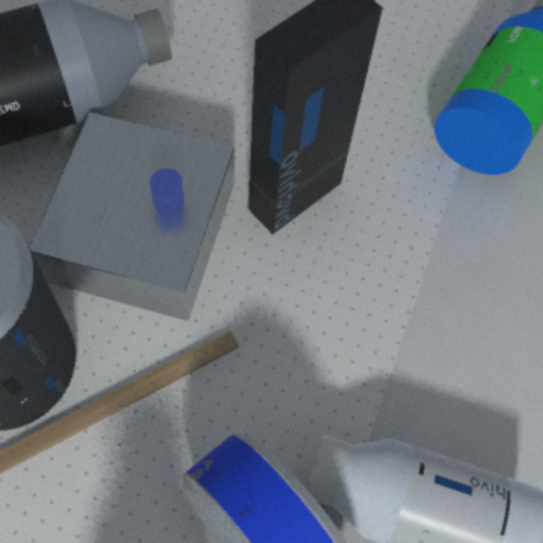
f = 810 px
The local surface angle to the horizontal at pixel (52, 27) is 8 degrees.
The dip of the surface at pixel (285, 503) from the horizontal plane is 3 degrees.
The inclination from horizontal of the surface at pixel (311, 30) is 0 degrees.
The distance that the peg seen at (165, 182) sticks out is 0.019 m.
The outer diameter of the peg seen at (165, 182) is 0.017 m.
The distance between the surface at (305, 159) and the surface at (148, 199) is 0.084 m.
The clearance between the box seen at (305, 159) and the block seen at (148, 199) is 0.012 m.
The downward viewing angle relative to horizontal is 65 degrees.
